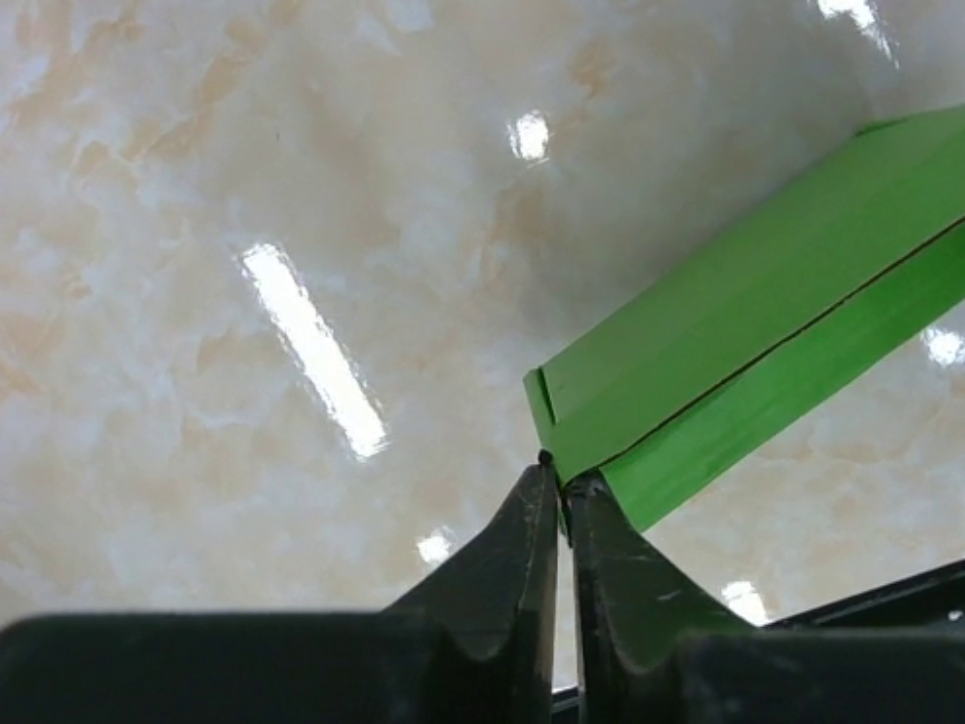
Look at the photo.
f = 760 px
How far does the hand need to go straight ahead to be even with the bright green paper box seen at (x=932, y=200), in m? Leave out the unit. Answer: 0.041
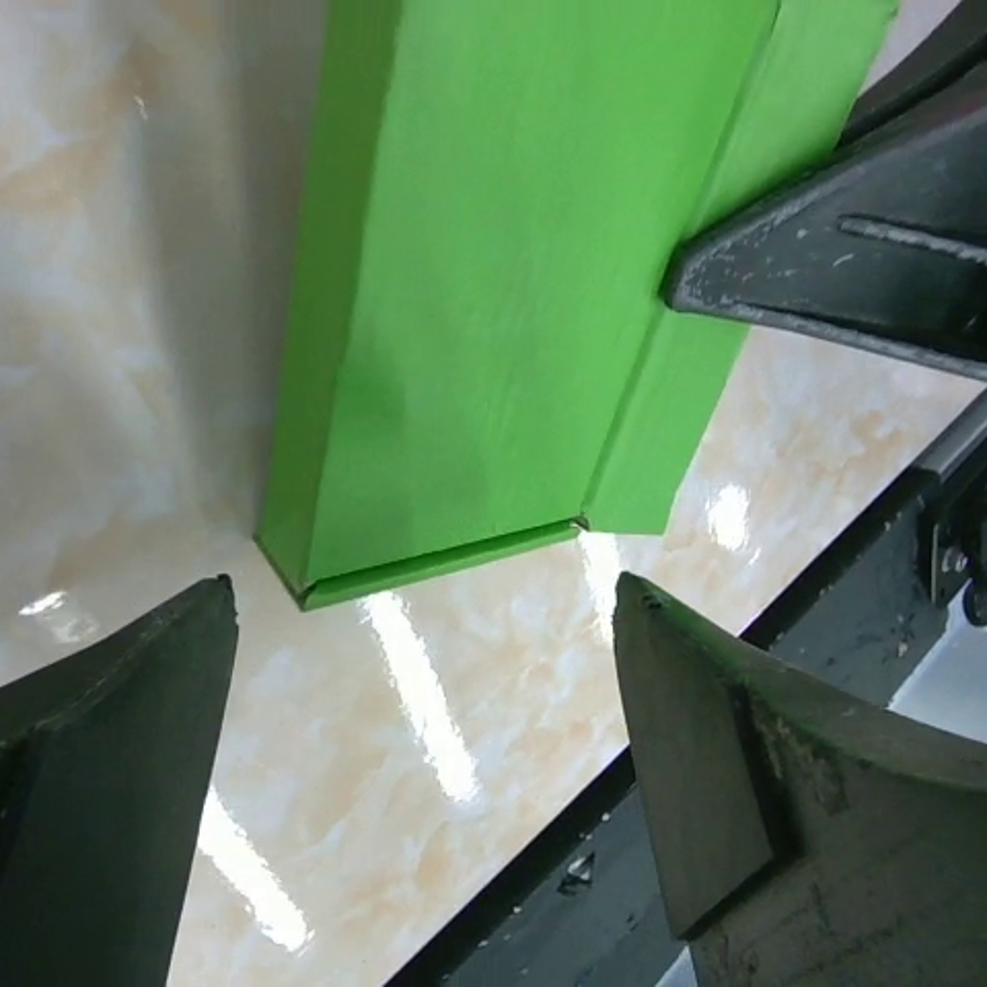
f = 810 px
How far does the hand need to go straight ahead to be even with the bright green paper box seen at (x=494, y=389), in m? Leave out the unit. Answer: 0.036
